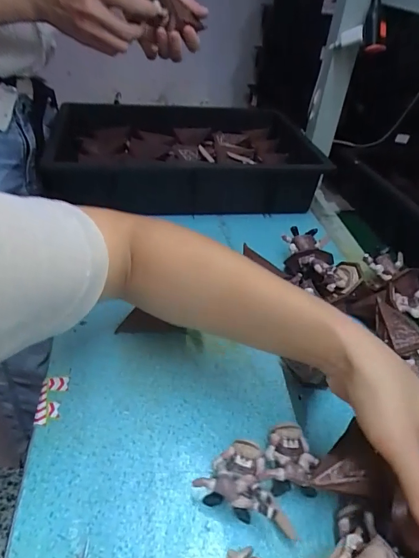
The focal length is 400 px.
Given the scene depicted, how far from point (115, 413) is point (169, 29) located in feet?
1.436

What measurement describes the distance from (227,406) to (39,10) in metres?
0.476

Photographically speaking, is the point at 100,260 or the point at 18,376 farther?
the point at 18,376

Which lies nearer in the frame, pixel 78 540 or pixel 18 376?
pixel 78 540

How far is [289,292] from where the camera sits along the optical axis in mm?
306

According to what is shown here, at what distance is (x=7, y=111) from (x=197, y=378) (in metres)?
0.486

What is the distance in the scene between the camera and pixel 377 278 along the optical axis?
55.8 cm

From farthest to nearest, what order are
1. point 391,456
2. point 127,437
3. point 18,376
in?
point 18,376 > point 127,437 > point 391,456

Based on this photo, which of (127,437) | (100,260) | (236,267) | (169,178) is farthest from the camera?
(169,178)

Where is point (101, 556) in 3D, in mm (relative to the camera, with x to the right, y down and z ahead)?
(-77, 199, 290)

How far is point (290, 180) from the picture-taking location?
63.8cm

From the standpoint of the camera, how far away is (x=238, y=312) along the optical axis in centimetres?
32.8

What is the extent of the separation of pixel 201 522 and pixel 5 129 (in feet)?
1.961

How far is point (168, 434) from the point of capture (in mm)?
366

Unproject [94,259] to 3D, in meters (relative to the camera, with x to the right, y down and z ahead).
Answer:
(-0.082, -0.014, 0.287)

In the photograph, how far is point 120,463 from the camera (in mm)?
343

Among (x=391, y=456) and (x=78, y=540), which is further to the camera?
(x=78, y=540)

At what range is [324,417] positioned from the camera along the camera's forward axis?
394mm

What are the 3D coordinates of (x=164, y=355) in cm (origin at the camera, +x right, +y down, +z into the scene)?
(-4.8, 8.2, 43.6)

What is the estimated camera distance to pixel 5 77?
0.596 meters

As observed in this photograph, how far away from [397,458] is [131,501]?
20.3 centimetres

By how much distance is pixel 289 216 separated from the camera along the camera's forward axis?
2.297 feet

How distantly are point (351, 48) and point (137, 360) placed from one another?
0.598 meters
